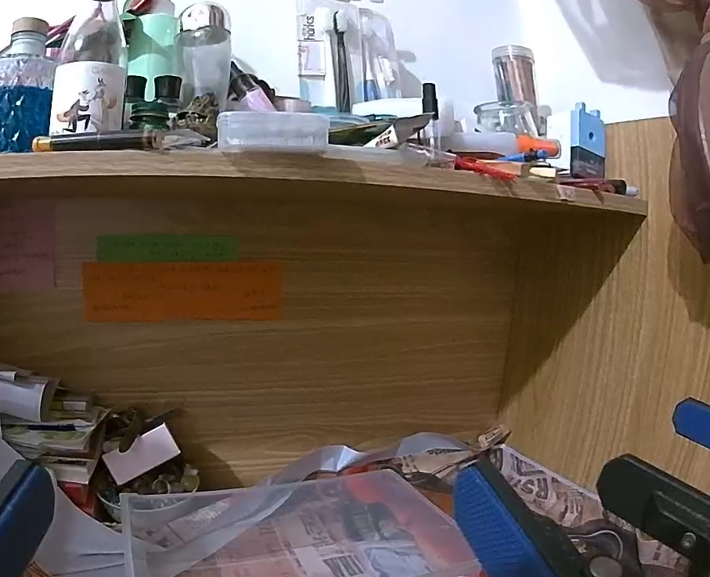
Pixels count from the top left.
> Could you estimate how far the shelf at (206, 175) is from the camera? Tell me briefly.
Estimated at 26.6 cm.
